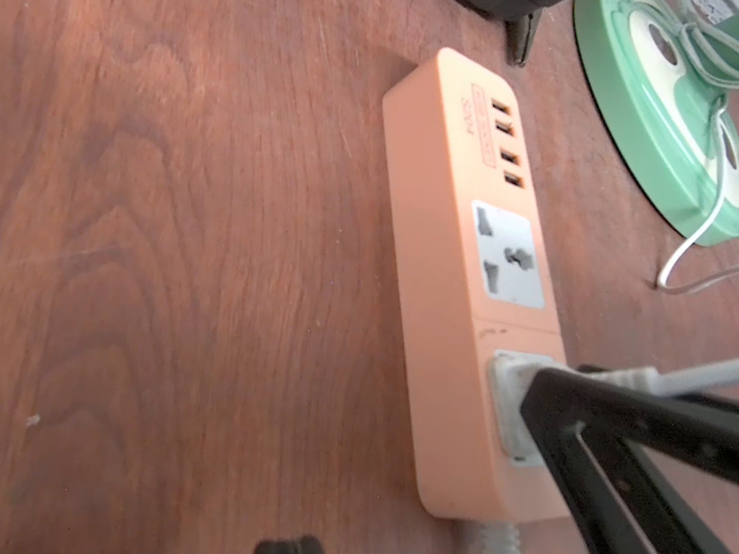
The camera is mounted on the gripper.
(1) How far is the surface at (509, 214) from where the picture was taken?
Solution: 19.0 centimeters
(2) How far is the surface at (81, 524) from where the picture was taken?
Solution: 10.1 centimeters
(3) How far is the surface at (390, 108) from where the picture was taken?
Solution: 20.2 centimeters
(4) How far is the surface at (464, 341) from where the picture was taken?
Solution: 16.3 centimeters
(5) How far is the surface at (231, 356) from where the picture was taken?
Solution: 13.4 centimeters
